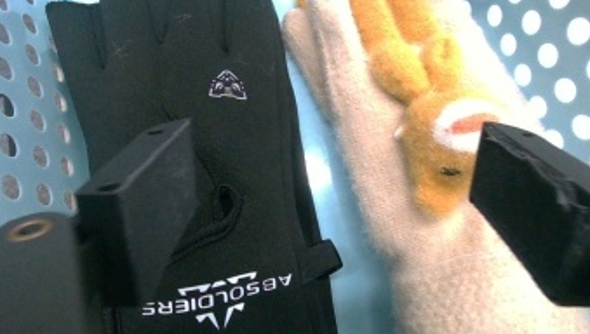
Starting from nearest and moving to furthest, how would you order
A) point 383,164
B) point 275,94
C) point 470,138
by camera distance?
point 470,138, point 383,164, point 275,94

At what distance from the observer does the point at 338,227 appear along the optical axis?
0.171 m

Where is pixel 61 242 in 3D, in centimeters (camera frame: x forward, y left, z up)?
(6.5, 3.9, -1.3)

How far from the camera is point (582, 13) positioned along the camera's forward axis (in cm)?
12.0

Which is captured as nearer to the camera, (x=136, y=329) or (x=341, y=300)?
(x=136, y=329)

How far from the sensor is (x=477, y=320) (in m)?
0.123

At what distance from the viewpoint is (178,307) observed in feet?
0.421

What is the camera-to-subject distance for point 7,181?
128 mm

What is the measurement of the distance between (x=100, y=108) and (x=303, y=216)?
9.3 cm

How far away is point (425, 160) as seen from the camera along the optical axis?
0.125 meters

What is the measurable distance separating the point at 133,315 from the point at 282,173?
0.235 ft

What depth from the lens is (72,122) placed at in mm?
173

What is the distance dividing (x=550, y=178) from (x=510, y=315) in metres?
0.073

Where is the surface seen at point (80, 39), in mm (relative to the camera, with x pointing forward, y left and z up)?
(161, 90, 54)

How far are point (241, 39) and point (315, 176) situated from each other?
70 millimetres

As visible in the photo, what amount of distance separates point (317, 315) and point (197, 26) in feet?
0.410

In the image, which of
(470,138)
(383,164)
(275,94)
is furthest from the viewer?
(275,94)

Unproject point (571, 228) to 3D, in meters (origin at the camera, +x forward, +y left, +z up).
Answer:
(0.067, -0.051, -0.011)

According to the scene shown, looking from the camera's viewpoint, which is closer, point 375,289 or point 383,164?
point 383,164

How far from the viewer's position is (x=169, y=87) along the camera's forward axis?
14.9 cm

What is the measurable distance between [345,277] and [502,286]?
0.063 meters

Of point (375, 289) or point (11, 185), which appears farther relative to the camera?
point (375, 289)

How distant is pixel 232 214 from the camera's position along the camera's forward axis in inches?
5.42
